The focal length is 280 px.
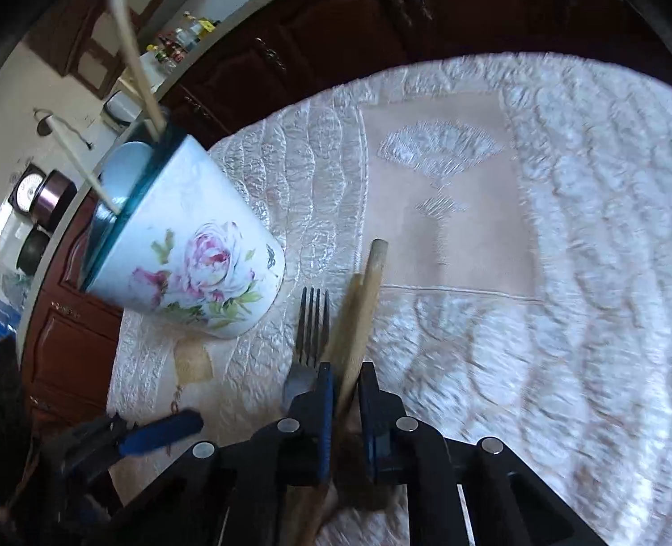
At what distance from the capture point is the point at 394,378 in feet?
0.392

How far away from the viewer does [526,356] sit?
9.4 cm

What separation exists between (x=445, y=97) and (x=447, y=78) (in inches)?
0.69

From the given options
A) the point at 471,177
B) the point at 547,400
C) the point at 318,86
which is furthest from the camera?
the point at 318,86

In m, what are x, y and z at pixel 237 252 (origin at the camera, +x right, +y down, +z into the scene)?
(-0.058, -0.013, 0.156)

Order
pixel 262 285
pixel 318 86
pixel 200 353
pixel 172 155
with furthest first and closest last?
pixel 318 86 > pixel 200 353 > pixel 262 285 > pixel 172 155

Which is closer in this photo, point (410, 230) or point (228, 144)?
point (410, 230)

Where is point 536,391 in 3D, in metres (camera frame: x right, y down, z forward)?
(0.084, 0.047, 0.085)

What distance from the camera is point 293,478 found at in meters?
0.058

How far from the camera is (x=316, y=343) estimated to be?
0.494 feet

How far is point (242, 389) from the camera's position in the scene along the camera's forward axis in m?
0.161

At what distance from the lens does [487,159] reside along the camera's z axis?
5.47 inches

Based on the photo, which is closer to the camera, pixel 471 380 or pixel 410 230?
pixel 471 380

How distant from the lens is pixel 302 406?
3.29 inches

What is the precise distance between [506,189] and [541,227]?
0.099 ft

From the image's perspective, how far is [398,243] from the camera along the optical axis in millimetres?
154

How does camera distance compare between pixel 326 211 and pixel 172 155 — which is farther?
pixel 326 211

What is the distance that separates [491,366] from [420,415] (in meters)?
0.038

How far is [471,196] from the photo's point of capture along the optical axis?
0.140 metres

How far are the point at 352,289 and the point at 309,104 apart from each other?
16.9cm

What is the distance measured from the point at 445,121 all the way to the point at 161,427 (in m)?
0.258

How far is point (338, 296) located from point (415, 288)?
1.77 inches

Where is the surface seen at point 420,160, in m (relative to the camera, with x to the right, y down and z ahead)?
(0.053, -0.074, 0.163)
